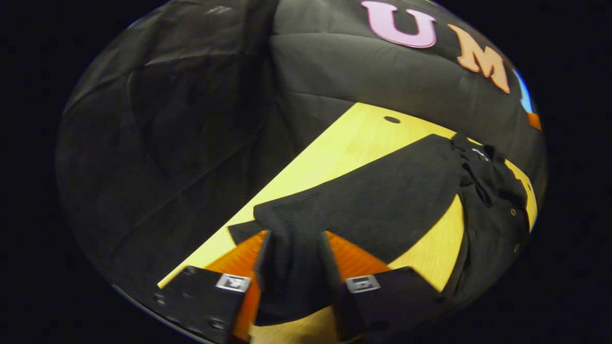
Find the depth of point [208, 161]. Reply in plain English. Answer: In this image, the depth of point [208, 161] is roughly 42.0 cm.
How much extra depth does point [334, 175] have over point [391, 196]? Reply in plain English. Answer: The depth gap between point [391, 196] and the farther point [334, 175] is 3.0 cm.
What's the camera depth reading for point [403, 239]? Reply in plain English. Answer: Seen from the camera, point [403, 239] lies at a depth of 13.0 cm.
